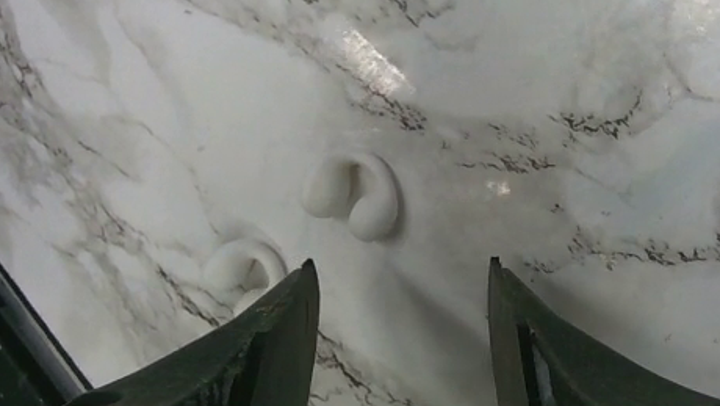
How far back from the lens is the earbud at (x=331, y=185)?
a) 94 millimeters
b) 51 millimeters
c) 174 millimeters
c
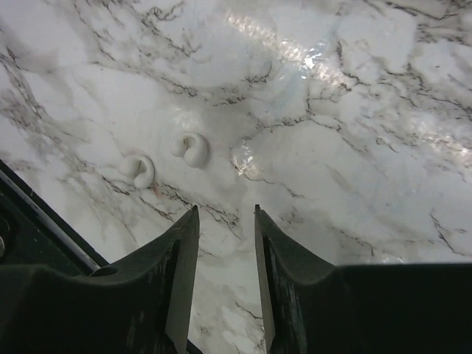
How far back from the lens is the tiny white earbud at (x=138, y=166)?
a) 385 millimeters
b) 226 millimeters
b
